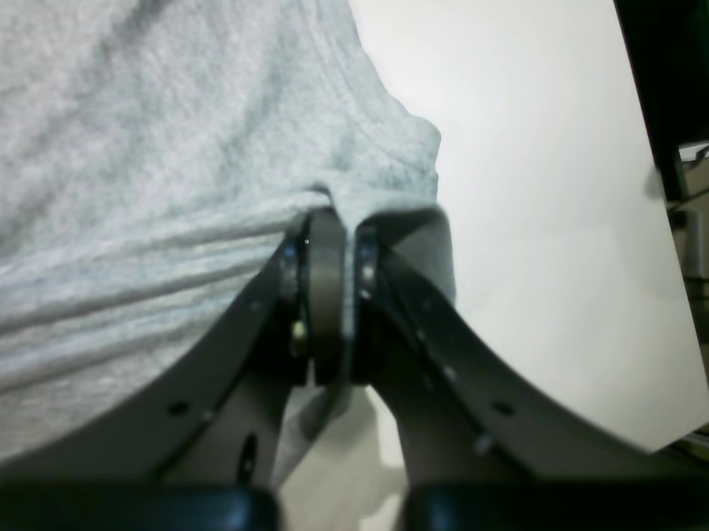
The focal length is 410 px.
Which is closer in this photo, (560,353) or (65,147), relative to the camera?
(65,147)

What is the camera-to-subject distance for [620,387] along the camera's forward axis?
239 mm

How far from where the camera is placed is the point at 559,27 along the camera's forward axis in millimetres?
237

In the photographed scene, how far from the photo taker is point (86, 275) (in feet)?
0.463

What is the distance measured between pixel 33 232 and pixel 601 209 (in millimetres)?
280

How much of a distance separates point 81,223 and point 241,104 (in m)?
0.074

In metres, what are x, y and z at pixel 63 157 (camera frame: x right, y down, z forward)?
(-0.103, -0.038, 0.146)

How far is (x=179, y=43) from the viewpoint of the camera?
6.32 inches

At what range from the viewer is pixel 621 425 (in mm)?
238

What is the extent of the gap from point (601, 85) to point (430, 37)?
12.0 centimetres

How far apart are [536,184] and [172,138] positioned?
0.186 m

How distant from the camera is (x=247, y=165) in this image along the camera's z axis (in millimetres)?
162

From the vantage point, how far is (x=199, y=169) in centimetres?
15.6

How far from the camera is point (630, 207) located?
0.249 m

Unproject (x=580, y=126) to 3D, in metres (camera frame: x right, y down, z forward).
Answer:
(0.135, -0.083, 0.238)

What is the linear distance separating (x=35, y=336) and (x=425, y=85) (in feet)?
0.642

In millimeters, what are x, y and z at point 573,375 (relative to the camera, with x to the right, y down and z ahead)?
(126, 63, 228)

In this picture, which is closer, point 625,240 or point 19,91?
point 19,91

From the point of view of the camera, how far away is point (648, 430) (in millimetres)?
245

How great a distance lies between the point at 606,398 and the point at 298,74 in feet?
0.803
